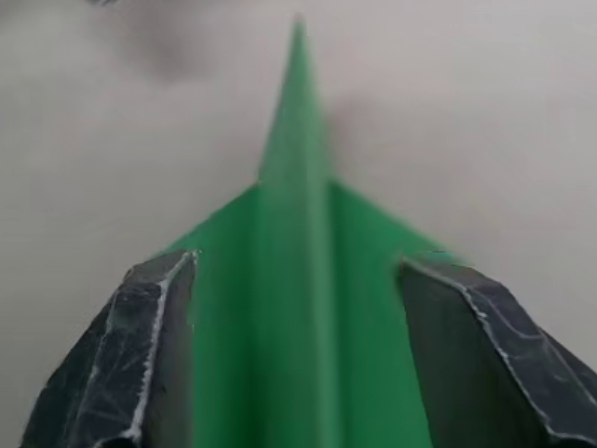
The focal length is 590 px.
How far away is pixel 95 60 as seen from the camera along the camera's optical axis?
180 mm

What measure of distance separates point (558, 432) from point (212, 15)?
169 millimetres

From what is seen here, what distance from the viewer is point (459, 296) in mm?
79

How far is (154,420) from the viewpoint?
0.205ft

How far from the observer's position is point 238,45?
0.19 metres

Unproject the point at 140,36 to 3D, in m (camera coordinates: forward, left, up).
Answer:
(0.186, 0.051, 0.061)

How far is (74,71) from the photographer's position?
0.18 meters

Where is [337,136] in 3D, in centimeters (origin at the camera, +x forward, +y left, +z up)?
(17.5, -1.1, 2.6)

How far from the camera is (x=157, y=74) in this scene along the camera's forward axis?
18.0 cm

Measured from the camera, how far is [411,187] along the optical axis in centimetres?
16.8

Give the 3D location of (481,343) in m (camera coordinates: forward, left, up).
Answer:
(0.072, -0.022, -0.014)

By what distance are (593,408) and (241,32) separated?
0.16 m

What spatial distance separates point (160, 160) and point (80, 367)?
0.11 meters

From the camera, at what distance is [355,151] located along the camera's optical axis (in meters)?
0.17

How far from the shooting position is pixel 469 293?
0.256 ft
